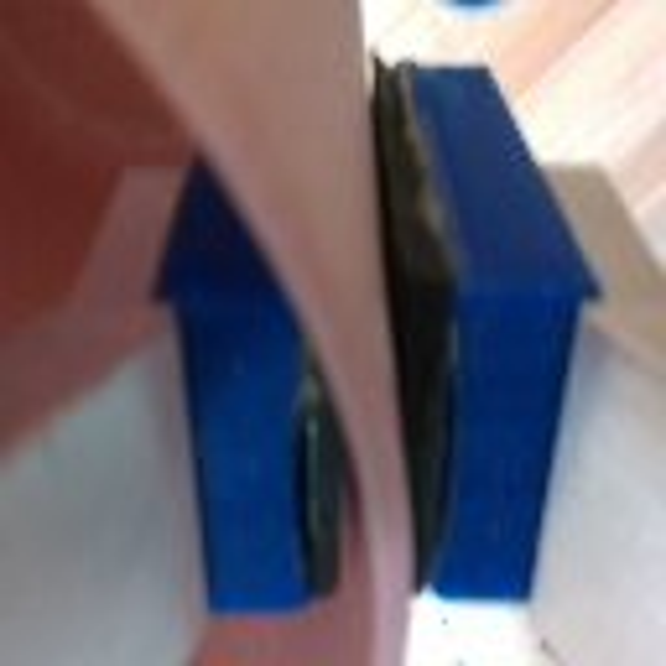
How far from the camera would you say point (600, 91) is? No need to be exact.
39 cm.
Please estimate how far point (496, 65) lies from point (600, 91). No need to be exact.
7 cm.
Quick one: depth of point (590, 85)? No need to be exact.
39 cm.
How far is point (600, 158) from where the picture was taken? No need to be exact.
41 cm.
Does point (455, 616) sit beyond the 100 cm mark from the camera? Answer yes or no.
No.
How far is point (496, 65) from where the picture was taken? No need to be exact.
37 cm.
